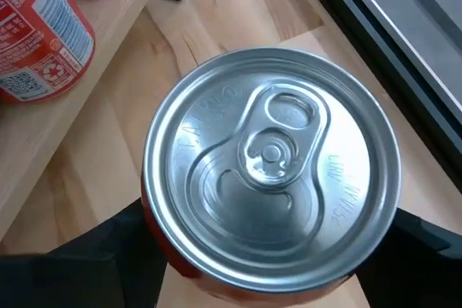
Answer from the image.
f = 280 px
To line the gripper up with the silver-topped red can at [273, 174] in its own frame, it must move 3.0 cm up.
